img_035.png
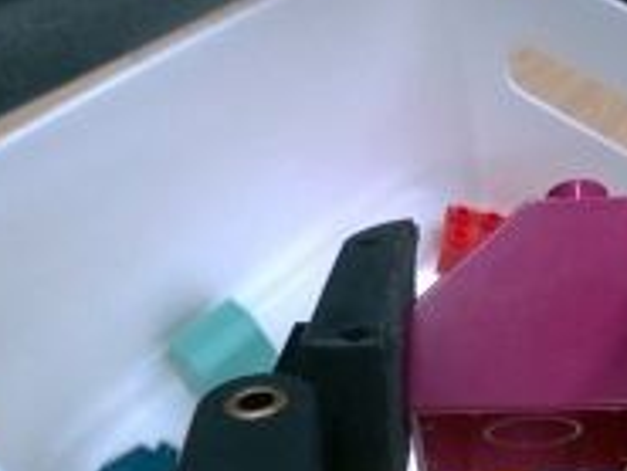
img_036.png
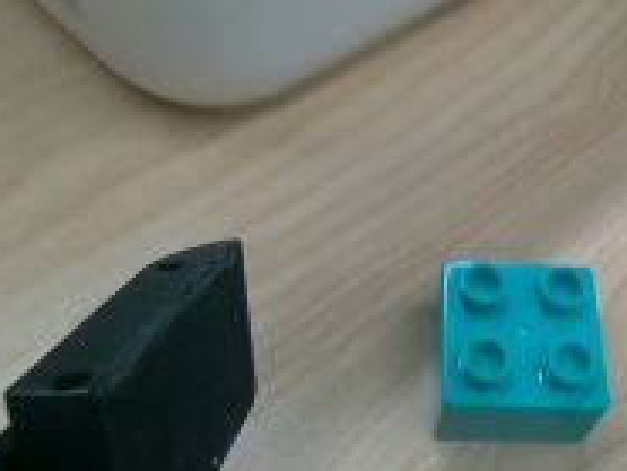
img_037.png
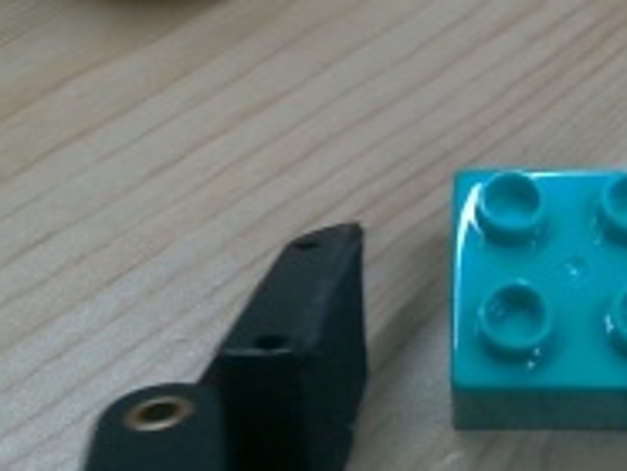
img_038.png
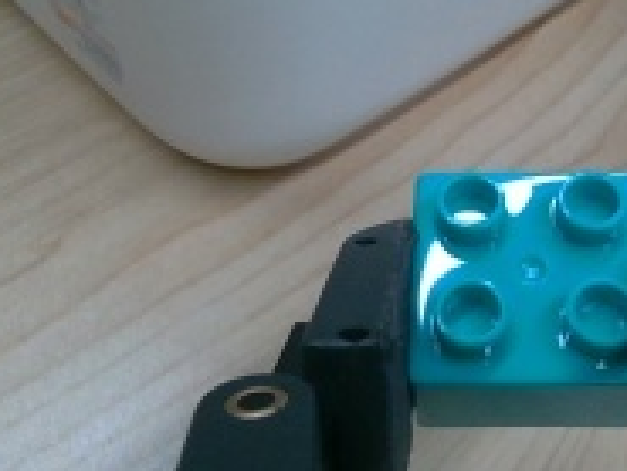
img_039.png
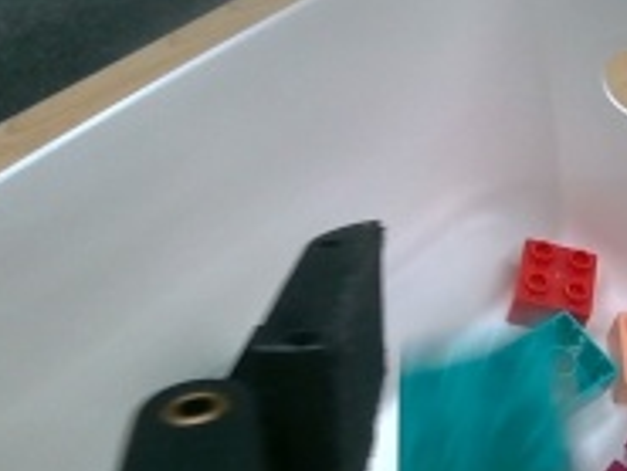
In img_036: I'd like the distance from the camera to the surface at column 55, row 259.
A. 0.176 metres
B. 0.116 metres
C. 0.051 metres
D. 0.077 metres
A. 0.176 metres
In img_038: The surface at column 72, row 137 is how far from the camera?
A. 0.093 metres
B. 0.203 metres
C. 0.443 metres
B. 0.203 metres
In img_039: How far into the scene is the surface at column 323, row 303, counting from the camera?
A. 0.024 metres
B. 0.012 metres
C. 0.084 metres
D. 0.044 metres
C. 0.084 metres
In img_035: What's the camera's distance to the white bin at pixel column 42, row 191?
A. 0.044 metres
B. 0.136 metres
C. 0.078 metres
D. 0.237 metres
D. 0.237 metres
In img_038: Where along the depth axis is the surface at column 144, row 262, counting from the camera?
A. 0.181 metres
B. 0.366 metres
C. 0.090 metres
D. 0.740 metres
A. 0.181 metres
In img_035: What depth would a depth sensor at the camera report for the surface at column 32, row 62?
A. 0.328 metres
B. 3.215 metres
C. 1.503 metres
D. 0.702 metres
C. 1.503 metres
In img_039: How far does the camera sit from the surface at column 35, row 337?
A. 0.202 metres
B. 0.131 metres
A. 0.202 metres
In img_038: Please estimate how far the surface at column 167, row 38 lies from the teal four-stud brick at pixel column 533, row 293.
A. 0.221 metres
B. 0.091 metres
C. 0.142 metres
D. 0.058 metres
B. 0.091 metres
